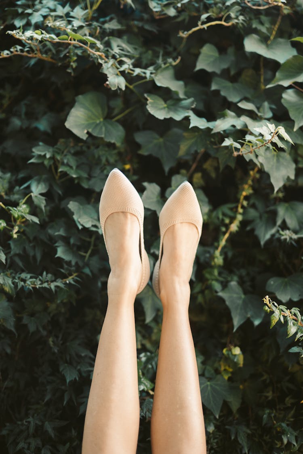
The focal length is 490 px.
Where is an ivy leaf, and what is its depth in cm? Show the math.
Pixel: (93, 119)
Endpoints: (75, 104), (122, 141)
Apparent size = √((122 - 75)² + (141 - 104)²) = 60 px
True size ≈ 12.5 cm
Distance from the camera = focal length · true size / apparent size = 490 · 12.5 / 60 = 102.1 cm
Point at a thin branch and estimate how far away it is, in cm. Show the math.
Pixel: (238, 210)
Endpoints: (218, 254), (256, 166)
Apparent size = √((256 - 218)² + (254 - 166)²) = 96 px
True size ≈ 20.7 cm
Distance from the camera = focal length · true size / apparent size = 490 · 20.7 / 96 = 105.7 cm
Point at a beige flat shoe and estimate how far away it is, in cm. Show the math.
Pixel: (126, 203)
Endpoints: (110, 172), (147, 282)
Apparent size = √((147 - 110)² + (282 - 172)²) = 116 px
True size ≈ 21.1 cm
Distance from the camera = focal length · true size / apparent size = 490 · 21.1 / 116 = 89.1 cm
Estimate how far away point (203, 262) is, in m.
1.073
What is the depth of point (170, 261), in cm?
89.4
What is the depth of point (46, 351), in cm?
98.1
